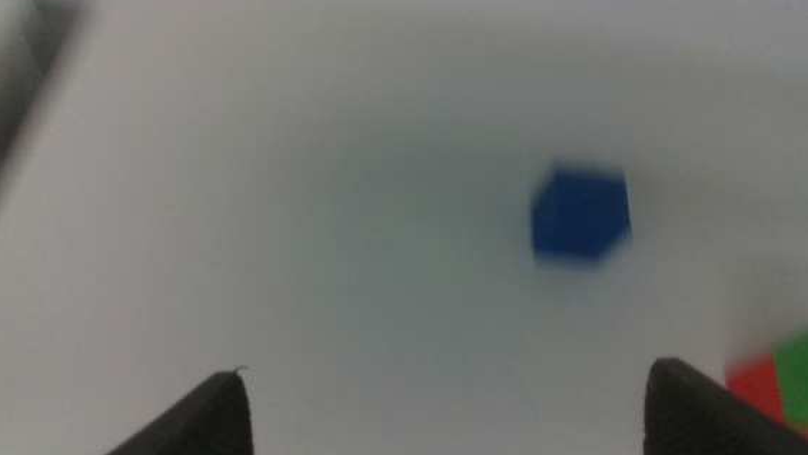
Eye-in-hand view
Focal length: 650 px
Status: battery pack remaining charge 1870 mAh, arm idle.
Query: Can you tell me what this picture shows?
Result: It is a blurry view of a pale surface with a few brightly coloured blocks on it and two dark gripper fingers at the bottom edge.
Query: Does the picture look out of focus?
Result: Yes, the picture looks blurry.
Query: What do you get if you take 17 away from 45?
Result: Taking 17 away from 45 leaves 28.
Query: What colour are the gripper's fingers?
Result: The gripper's fingers are black or very dark grey.
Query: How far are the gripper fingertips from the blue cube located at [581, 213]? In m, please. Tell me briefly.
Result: Approximately 0.330 m.
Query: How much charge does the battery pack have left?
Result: 1870 mAh
